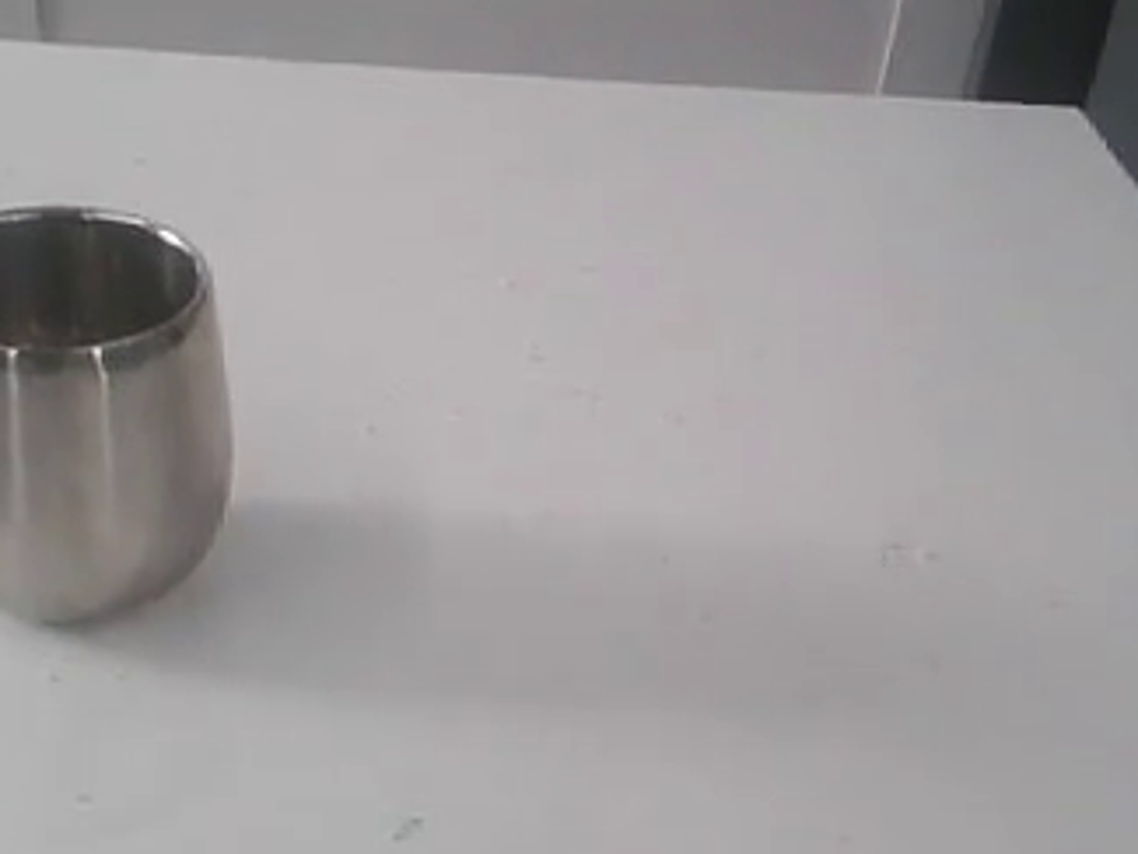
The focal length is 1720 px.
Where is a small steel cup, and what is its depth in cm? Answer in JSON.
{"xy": [64, 414], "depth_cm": 35.3}
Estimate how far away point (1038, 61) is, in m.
1.01
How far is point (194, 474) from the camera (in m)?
0.38
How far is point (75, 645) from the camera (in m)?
0.39
